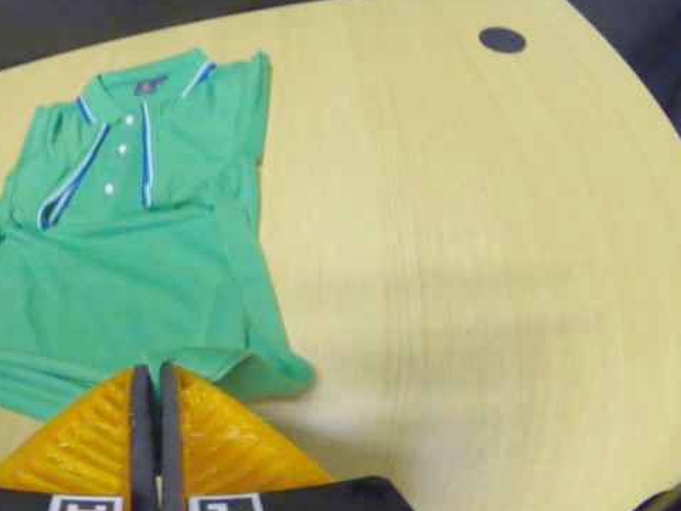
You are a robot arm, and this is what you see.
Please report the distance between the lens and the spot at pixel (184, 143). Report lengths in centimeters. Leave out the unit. 40.0
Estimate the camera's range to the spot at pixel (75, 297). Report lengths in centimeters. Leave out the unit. 31.8
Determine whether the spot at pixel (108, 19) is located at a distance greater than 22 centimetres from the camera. Yes
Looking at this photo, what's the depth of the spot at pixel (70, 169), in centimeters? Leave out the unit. 39.2
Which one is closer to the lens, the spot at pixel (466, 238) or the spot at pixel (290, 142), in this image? spot at pixel (466, 238)
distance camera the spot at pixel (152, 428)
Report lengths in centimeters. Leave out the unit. 10.5
